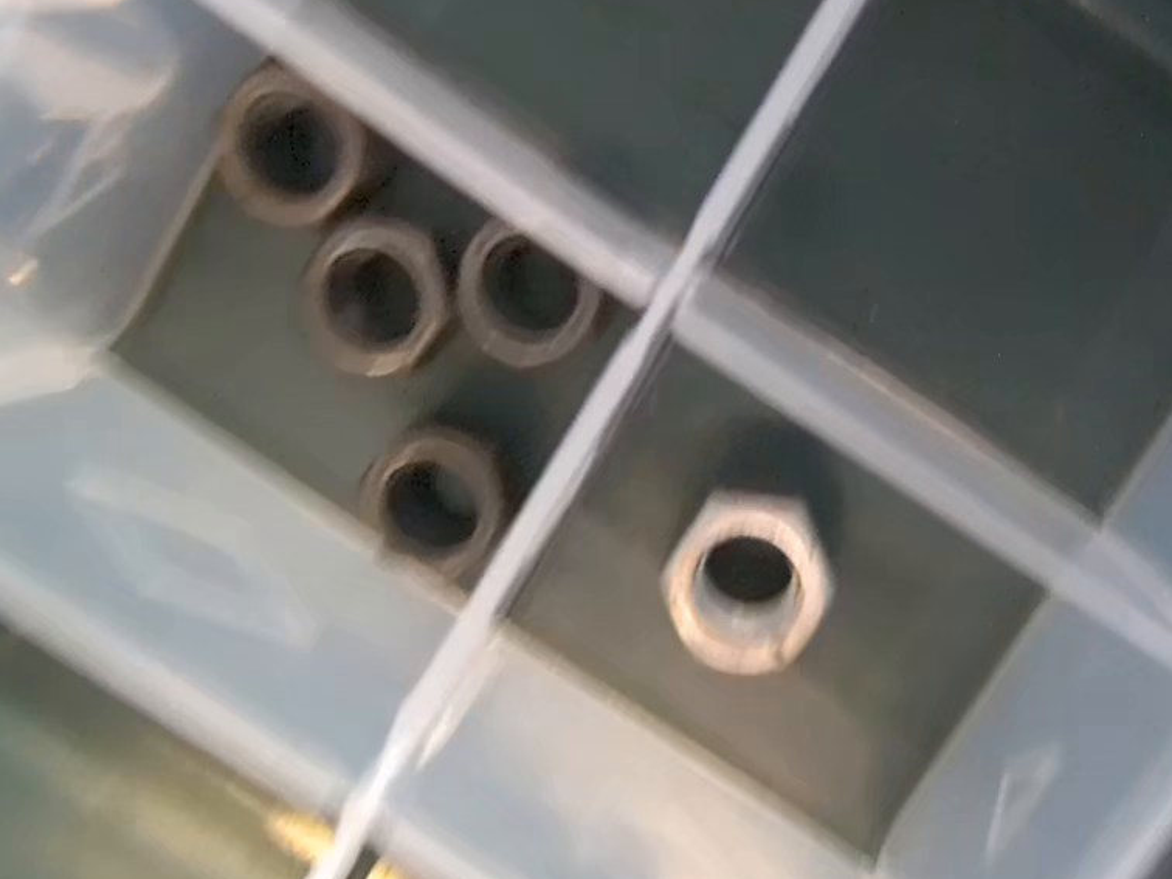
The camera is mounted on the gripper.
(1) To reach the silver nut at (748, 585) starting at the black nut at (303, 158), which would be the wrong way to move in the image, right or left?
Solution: left
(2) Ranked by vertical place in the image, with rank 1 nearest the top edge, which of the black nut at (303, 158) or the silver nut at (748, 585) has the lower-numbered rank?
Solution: the black nut
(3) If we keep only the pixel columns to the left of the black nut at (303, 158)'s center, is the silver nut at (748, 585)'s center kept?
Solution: no
